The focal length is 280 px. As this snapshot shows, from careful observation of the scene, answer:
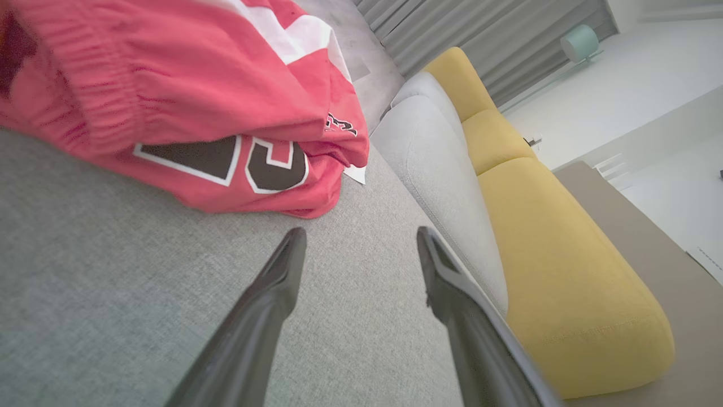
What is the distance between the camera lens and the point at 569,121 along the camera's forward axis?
82.16 inches

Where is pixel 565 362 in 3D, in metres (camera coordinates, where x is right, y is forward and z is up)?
(0.554, 0.728, -0.401)

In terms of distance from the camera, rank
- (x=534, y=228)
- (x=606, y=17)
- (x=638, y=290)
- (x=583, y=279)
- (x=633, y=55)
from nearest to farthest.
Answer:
(x=638, y=290)
(x=583, y=279)
(x=534, y=228)
(x=633, y=55)
(x=606, y=17)

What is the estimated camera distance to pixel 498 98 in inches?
132.37

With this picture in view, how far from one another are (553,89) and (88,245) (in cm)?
356.8

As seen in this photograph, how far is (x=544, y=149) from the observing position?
6.603 ft

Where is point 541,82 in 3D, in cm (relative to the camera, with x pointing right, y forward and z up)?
(207.3, 310.3, 153.7)

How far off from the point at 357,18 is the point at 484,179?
7.679 ft

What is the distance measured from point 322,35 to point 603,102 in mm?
2622

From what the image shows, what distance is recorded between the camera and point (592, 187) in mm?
1462

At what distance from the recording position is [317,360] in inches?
6.66

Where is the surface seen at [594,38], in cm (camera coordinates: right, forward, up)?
(215.5, 243.1, 164.1)

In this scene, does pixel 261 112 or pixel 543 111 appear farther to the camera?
pixel 543 111

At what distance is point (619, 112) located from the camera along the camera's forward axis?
176.0 cm

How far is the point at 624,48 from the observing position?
239.9 centimetres

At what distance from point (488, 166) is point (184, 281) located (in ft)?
5.940

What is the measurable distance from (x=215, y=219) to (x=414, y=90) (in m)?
1.784

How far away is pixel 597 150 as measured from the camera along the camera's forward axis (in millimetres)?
1639

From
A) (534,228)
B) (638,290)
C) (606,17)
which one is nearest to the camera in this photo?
(638,290)

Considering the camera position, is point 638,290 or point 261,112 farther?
point 638,290

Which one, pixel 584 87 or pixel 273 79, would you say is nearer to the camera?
pixel 273 79

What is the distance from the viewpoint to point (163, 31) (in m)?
0.091

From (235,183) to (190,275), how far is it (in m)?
0.052
